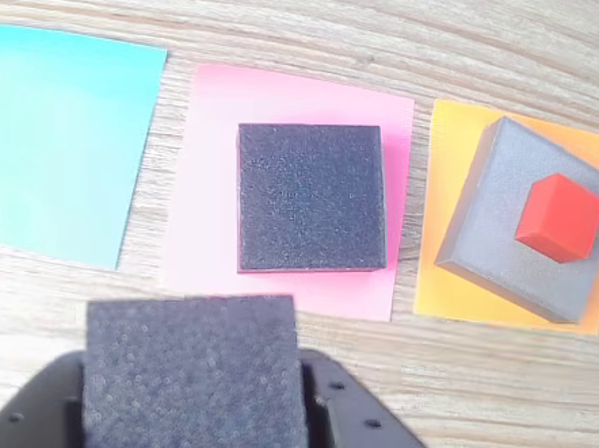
How much is the distance from the grey block near (481, 251) to the black block near (311, 180)? Answer: approx. 0.091 m
Width across the black block near (311, 180), please. Answer: approx. 0.069 m
Straight-line distance, the pink paper near (232, 98) to the tiny red cube near (563, 213)? Answer: approx. 0.179 m
